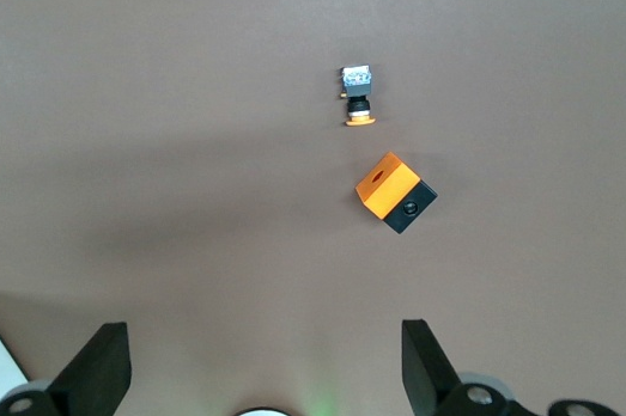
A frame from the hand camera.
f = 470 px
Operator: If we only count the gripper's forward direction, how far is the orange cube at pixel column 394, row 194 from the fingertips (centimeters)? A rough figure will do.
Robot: ~41 centimetres
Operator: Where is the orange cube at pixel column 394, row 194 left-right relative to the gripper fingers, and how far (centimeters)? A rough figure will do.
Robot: 14 centimetres right
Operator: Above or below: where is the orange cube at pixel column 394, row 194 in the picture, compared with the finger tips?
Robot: above
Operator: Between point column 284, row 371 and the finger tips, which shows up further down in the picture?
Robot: point column 284, row 371
